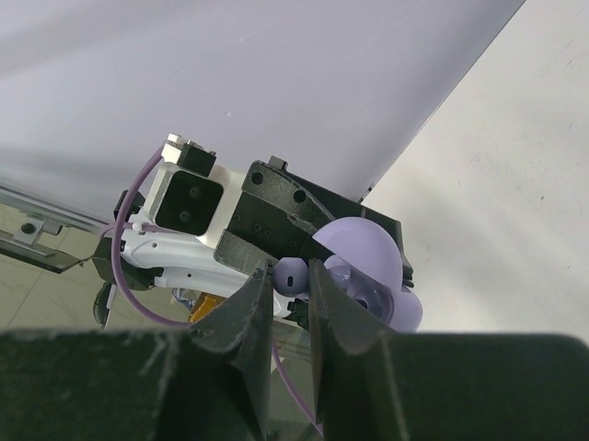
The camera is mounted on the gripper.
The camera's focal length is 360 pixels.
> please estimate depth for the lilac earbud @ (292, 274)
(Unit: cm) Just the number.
14.1
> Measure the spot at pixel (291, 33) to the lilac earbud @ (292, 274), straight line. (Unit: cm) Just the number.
58.8
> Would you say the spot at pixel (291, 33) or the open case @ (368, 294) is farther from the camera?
spot at pixel (291, 33)
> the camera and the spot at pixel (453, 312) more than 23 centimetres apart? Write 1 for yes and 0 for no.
1
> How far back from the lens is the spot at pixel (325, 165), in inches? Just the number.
30.7
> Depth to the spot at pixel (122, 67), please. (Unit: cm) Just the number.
60.6
